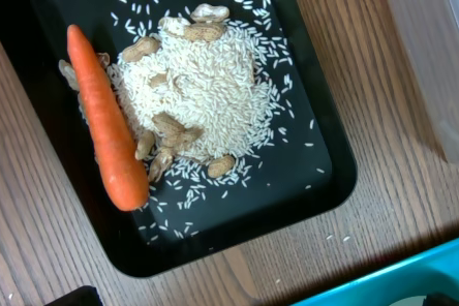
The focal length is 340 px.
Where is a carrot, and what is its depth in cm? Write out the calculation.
Pixel: (122, 170)
Edge pixels: (69, 26), (135, 208)
Size in pixels = √((135 - 69)² + (208 - 26)²) = 194 px
True size ≈ 13.6 cm
Depth = focal length · true size / size in pixels = 340 · 13.6 / 194 = 23.8 cm
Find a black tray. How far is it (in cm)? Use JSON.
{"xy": [267, 206], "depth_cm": 26.7}
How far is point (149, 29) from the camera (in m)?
0.246
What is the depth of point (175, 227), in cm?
27.4
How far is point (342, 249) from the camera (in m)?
0.273
